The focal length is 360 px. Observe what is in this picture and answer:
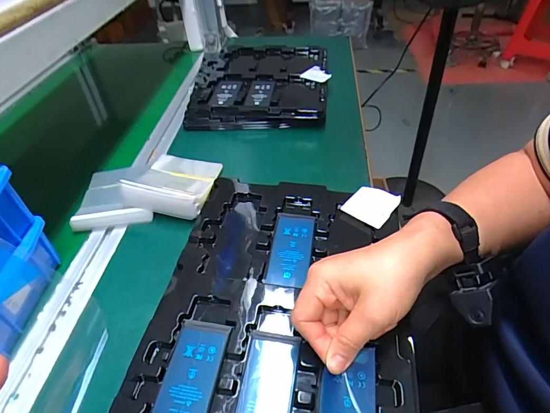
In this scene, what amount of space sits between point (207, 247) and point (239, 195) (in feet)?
0.28

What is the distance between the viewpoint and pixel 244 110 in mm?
576

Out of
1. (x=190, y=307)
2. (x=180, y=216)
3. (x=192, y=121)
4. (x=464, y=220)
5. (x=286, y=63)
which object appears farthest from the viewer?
(x=286, y=63)

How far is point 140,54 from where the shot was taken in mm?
867

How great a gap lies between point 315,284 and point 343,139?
345 millimetres

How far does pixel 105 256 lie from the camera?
0.41 meters

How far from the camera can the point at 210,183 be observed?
46.8cm

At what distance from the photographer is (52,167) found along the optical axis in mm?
1087

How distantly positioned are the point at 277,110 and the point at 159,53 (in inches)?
17.89

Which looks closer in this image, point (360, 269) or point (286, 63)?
point (360, 269)

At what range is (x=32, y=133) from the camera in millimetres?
1002

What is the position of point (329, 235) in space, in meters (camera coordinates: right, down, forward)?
(0.061, 0.033, 0.405)

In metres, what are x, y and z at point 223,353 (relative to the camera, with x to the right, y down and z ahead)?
(-0.044, 0.124, 0.304)

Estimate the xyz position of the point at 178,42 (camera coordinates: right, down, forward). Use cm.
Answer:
(-22.0, -37.4, 82.3)

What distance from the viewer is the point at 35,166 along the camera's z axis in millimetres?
1070

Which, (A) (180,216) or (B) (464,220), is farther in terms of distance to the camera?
(A) (180,216)

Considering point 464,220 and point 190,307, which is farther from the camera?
point 190,307

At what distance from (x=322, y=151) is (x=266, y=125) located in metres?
0.10

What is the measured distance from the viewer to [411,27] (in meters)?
2.45

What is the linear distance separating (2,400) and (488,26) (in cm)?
285.5

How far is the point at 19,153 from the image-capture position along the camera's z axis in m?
1.03

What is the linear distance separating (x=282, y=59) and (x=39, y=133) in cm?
72.7

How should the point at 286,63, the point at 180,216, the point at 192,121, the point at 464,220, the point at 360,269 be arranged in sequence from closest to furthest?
the point at 360,269 < the point at 464,220 < the point at 180,216 < the point at 192,121 < the point at 286,63
